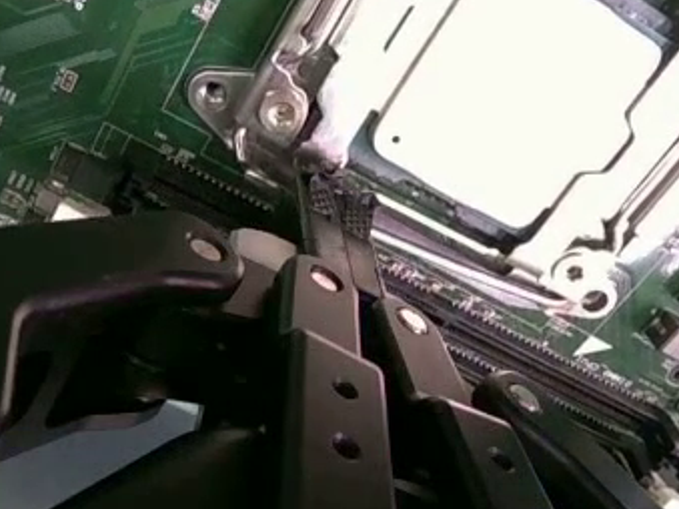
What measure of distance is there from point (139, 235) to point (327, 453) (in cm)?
4.3

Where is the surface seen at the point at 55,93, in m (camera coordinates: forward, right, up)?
(0.148, -0.054, 0.031)

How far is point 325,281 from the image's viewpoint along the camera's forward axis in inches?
4.90

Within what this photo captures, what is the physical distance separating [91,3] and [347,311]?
0.074 metres

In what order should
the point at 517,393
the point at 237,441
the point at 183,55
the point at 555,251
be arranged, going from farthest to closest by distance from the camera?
the point at 555,251 > the point at 183,55 > the point at 517,393 > the point at 237,441

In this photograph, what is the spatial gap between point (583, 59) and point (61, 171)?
0.330 ft

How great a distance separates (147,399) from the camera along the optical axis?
112 mm

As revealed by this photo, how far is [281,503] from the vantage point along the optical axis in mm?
73

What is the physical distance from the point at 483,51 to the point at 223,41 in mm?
47

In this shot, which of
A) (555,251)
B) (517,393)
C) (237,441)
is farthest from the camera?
(555,251)

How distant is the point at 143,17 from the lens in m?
0.142

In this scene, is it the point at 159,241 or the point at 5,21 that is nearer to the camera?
the point at 159,241

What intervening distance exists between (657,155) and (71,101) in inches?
4.48

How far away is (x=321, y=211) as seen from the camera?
145 millimetres

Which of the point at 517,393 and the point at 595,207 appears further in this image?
the point at 595,207

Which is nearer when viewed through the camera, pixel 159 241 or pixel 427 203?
pixel 159 241

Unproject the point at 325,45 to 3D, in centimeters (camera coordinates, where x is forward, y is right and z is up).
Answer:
(14.3, -0.3, 3.7)

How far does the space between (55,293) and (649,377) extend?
0.150 meters

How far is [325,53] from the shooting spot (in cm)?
14.4

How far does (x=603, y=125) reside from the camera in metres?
0.153

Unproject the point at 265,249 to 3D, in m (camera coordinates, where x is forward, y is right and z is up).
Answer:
(0.133, -0.013, 0.001)

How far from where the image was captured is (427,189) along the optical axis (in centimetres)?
15.8

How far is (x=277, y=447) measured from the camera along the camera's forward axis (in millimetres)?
84
